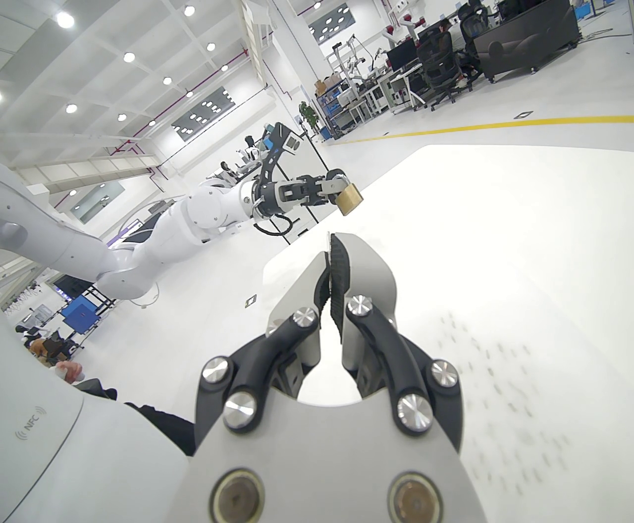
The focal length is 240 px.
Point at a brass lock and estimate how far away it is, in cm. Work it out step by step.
Position in the image: (348, 198)
Opposite edges: (338, 207), (358, 190)
Size in the image = √((358 - 338)² + (207 - 190)²) = 26 px
Actual size ≈ 4.1 cm
Depth = focal length · actual size / size in the image = 240 · 4.1 / 26 = 37.8 cm
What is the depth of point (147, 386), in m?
2.146
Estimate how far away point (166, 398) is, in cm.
182.2
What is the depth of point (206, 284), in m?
3.407
